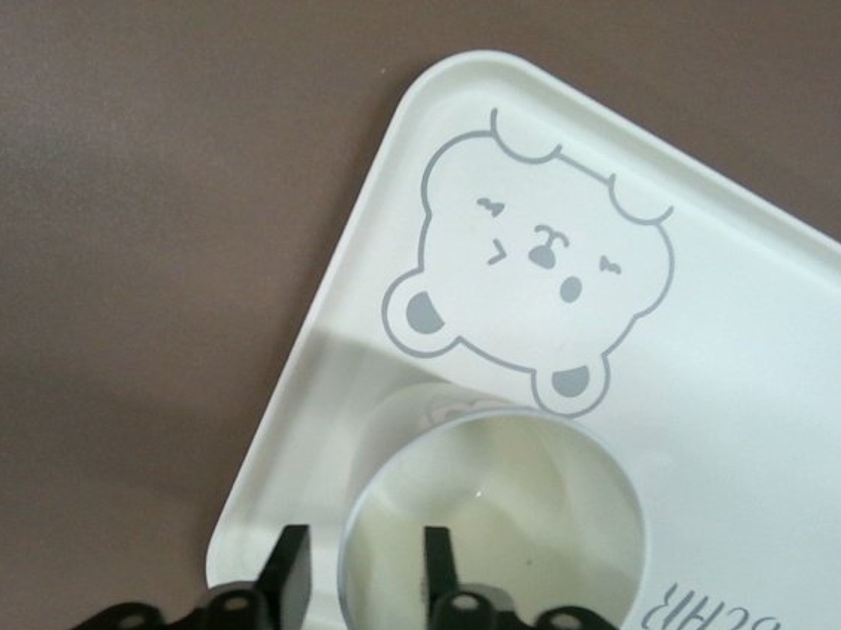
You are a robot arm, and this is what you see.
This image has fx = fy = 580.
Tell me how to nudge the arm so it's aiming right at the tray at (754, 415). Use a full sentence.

Relative to where the gripper currently aims, the tray at (754, 415) lies 15.1 cm to the right and 3.5 cm up.

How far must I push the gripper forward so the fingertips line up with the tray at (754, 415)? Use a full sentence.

The gripper's remaining advance to be level with the tray at (754, 415) is 6.6 cm.

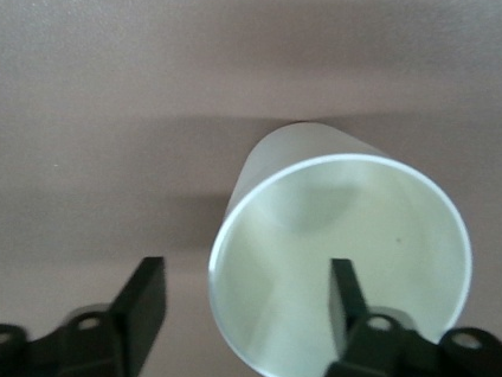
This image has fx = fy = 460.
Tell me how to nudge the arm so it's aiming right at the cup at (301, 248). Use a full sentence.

Relative to where the gripper currently aims, the cup at (301, 248) lies 2.2 cm to the right and 0.2 cm up.

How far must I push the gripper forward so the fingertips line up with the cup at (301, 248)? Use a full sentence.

The gripper's remaining advance to be level with the cup at (301, 248) is 4.2 cm.

